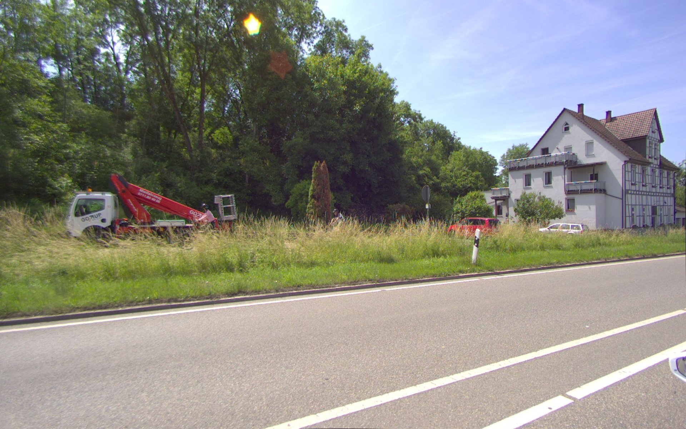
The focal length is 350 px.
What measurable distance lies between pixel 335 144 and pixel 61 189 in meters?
19.7

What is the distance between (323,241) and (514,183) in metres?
39.8

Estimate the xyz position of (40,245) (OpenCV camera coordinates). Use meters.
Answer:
(-6.26, 0.56, 7.23)

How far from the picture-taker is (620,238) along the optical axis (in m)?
17.9

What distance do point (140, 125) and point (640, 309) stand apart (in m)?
35.4

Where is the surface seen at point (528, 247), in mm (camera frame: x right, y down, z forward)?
(7313, 1162, 14047)

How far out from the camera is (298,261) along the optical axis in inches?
361

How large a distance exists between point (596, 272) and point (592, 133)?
36040 mm

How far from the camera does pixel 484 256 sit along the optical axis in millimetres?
10787

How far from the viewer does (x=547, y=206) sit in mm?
32617

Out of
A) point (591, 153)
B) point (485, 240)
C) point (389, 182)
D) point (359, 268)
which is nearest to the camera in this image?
point (359, 268)

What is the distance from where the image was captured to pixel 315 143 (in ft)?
101

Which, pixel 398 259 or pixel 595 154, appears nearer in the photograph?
pixel 398 259

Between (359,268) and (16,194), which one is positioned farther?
(16,194)

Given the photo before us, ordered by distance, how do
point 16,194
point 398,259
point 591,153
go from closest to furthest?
1. point 398,259
2. point 16,194
3. point 591,153

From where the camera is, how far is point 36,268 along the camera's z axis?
6.65 metres

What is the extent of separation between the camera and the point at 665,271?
983 centimetres

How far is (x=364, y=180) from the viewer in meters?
34.3

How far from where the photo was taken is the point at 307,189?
21.1m

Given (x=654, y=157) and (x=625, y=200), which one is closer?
(x=625, y=200)

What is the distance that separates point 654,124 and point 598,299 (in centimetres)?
4936

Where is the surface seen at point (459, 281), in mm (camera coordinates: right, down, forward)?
(2613, 1430, 8083)

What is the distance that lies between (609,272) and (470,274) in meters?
4.09
